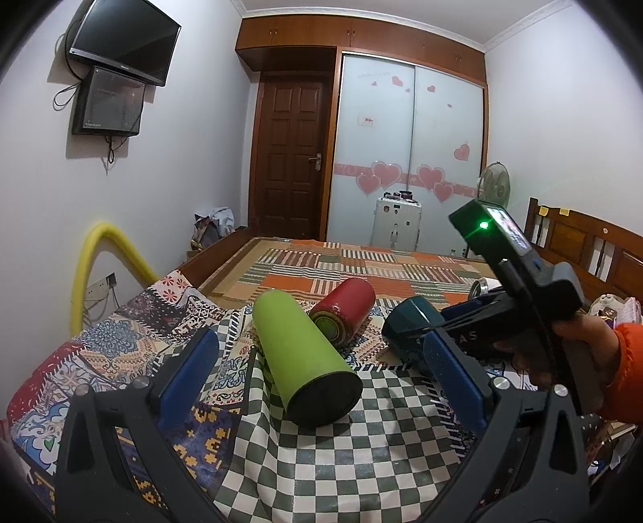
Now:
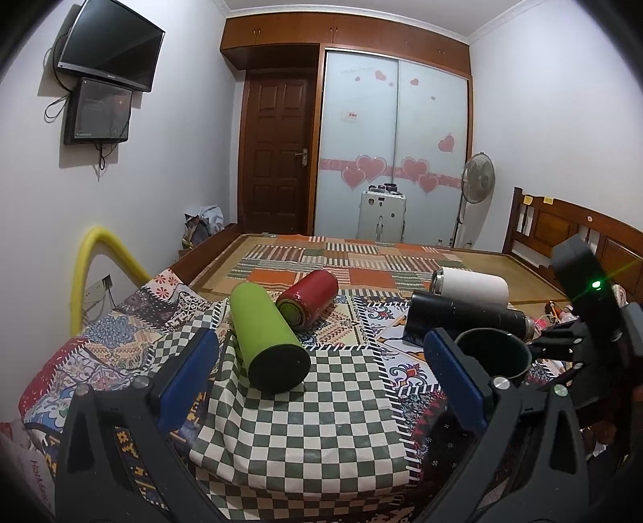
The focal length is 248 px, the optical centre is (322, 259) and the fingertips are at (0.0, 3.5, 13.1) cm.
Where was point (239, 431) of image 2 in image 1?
[276, 478]
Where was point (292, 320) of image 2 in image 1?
[330, 336]
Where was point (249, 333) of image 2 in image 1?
[282, 353]
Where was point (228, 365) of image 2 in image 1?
[257, 393]
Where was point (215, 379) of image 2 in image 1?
[240, 412]
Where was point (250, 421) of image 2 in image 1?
[288, 463]
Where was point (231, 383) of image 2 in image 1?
[263, 417]
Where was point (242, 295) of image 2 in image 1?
[268, 305]
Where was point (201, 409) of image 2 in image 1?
[224, 449]
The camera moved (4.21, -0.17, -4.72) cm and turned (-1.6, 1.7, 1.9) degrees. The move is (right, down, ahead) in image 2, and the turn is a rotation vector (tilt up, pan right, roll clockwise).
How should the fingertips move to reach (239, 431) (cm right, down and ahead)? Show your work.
Same point in image 1: (276, 478)
Lens distortion: too large to triangulate
Depth by eye: about 16.6 cm
Right of the camera: about -7.1 cm
Down from the camera: about 14.8 cm
From the fingertips = (right, down, depth) - fingertips = (-7.1, 14.8, 16.6) - (0.0, 3.5, 13.1) = (-7.1, 11.3, 3.5) cm
Between the fingers? no
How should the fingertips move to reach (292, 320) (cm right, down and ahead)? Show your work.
Same point in image 1: (330, 336)
Lens distortion: small
Without the rotation = (330, 336) rotated by (1.6, -1.7, -1.9) degrees = (325, 328)
Disparity in x = 325 - 292 = 33 px
Pixels from centre = 325 - 322 = 3 px
Depth = (focal length * move right - pixels from centre * move ahead) / disparity = (248 * 4.21 - 3 * (-4.72)) / 33 = (1044.08 - (-14.16)) / 33 = 1058.24 / 33 = 32.1 cm
Right of the camera: about -3.9 cm
Down from the camera: about 8.2 cm
From the fingertips = (right, down, depth) - fingertips = (-3.9, 8.2, 32.1) - (0.0, 3.5, 13.1) = (-3.9, 4.7, 19.0) cm
Between the fingers? no
